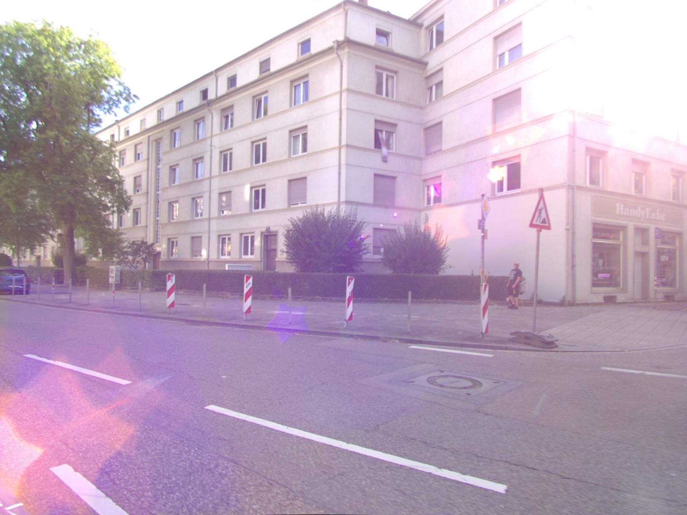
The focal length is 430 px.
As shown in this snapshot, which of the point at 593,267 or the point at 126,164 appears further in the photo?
the point at 126,164

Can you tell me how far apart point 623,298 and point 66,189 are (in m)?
30.1

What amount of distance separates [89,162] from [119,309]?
48.1 feet

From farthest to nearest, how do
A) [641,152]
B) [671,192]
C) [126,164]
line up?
[126,164], [671,192], [641,152]

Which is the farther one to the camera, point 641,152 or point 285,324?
point 641,152

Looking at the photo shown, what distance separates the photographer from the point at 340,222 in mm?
19387

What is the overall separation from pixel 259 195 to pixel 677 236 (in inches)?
969

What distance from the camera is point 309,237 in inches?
744

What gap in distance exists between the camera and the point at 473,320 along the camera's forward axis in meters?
11.9

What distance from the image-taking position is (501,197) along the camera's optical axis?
2072cm

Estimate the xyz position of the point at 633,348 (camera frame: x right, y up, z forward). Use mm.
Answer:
(5469, -1678, 8439)

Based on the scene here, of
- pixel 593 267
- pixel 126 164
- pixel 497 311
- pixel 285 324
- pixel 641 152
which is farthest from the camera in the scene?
pixel 126 164

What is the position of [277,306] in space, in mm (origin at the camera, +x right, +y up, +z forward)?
(-2494, -1757, 15851)

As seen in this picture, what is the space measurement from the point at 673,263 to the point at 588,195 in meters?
8.54

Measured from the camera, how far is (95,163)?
100.0 ft

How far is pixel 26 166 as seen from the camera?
24834 mm

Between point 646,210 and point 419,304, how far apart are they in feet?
42.5

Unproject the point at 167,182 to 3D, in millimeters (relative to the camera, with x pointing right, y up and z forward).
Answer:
(-15038, 6202, 35644)

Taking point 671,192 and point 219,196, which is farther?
point 219,196

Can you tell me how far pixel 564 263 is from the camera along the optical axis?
713 inches

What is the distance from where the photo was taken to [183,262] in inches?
1318

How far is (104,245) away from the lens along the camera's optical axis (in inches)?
1101

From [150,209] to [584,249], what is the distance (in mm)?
33927
